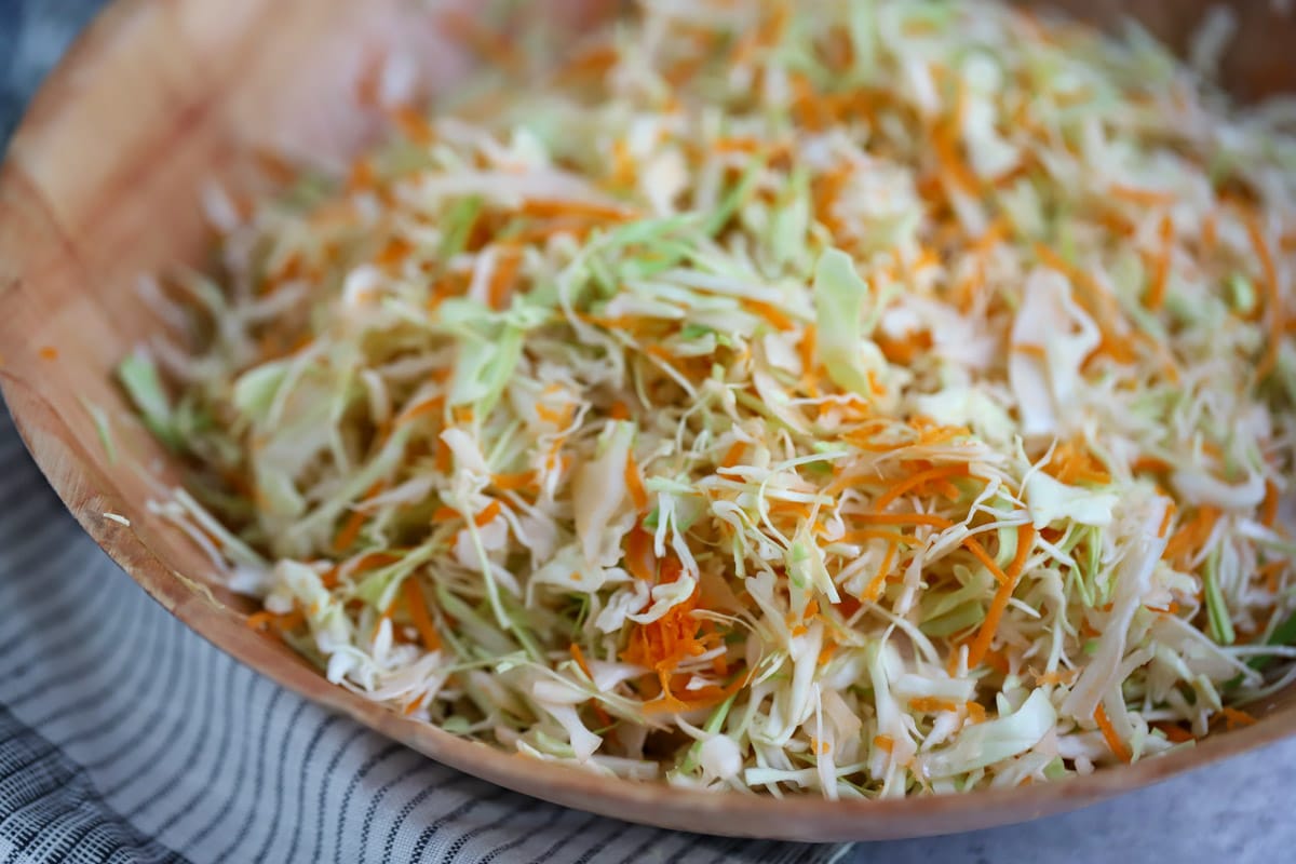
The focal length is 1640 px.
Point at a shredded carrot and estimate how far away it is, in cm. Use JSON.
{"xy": [1269, 294], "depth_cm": 39.0}
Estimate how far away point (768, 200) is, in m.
0.395
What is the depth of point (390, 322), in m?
0.374
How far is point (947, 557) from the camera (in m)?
0.331
